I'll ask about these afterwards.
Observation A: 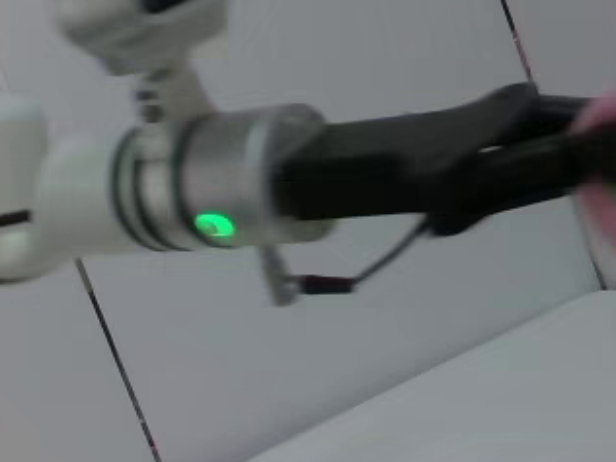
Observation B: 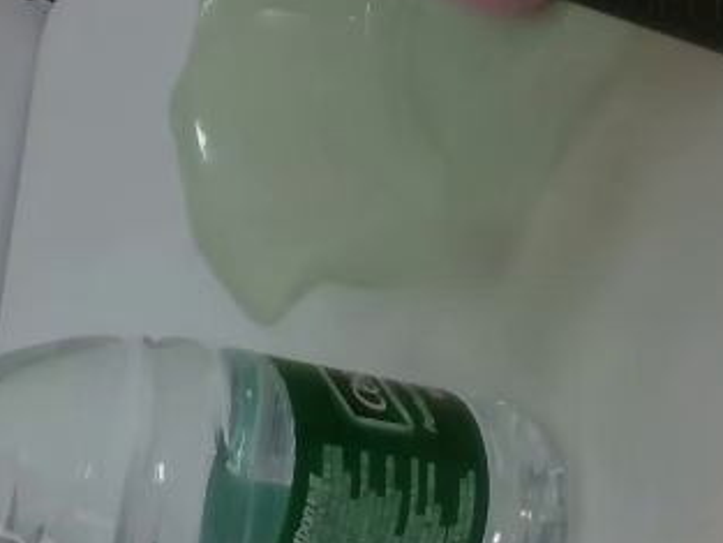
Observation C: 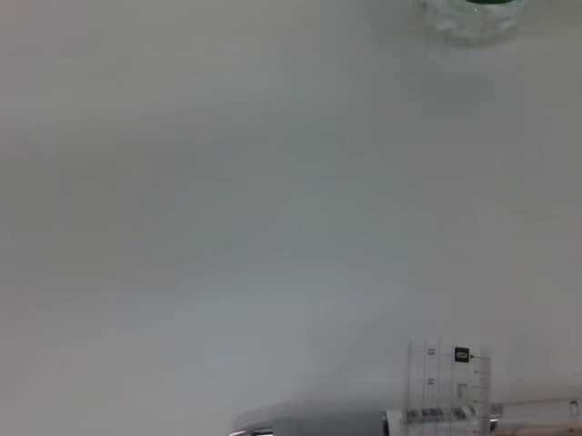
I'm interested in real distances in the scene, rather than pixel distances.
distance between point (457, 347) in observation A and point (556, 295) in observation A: 10.1cm
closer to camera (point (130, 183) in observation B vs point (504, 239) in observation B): point (504, 239) in observation B
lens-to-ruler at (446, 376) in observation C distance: 19.8cm
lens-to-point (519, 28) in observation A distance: 96.9cm
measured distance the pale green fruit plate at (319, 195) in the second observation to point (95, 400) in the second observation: 16.4cm
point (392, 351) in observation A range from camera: 97.8cm
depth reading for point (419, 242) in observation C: 22.1cm
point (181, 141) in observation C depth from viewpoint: 23.9cm
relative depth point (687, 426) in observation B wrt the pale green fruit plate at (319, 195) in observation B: -12.6cm
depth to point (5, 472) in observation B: 29.0cm
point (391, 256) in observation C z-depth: 21.9cm
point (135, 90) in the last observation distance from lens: 24.9cm
